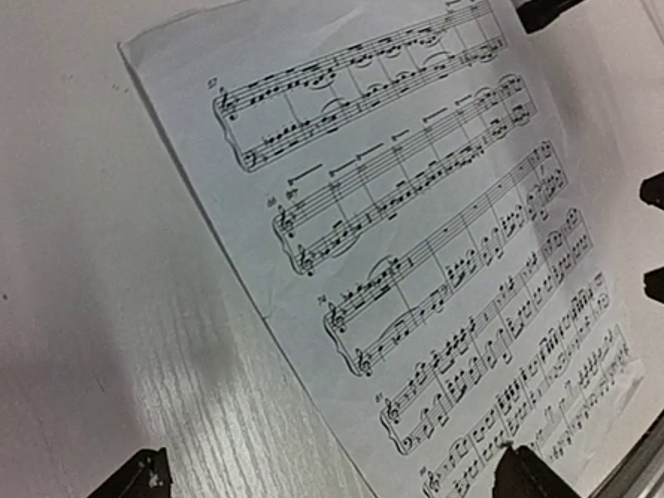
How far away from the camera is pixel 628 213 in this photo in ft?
1.023

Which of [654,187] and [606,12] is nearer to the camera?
[654,187]

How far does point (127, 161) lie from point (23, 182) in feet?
0.115

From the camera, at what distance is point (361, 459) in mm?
185

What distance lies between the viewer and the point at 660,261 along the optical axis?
0.334 m

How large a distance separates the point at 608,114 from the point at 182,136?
29.3 centimetres

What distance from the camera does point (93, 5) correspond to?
14.9 cm

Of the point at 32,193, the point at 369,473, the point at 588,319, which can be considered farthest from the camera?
the point at 588,319

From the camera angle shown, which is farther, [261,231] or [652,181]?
[652,181]

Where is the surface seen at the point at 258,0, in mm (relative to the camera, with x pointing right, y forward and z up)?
(-29, 182, 97)

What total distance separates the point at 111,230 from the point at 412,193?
121 millimetres

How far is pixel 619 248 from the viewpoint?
298 mm

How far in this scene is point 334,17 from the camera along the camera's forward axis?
0.656ft

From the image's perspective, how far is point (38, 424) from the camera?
13.1 cm

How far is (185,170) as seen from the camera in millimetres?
163

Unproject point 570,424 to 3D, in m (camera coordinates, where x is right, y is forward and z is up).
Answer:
(0.135, 0.256, -0.101)

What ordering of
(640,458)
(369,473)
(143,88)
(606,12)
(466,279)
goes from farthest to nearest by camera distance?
1. (606,12)
2. (640,458)
3. (466,279)
4. (369,473)
5. (143,88)

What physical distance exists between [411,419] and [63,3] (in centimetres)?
20.5

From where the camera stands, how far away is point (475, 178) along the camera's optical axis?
0.755ft

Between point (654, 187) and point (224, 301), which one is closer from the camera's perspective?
point (224, 301)

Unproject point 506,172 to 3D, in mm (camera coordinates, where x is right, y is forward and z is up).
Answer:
(88, 243, 38)

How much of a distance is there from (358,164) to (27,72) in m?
0.127

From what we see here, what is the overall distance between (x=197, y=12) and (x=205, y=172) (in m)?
0.062
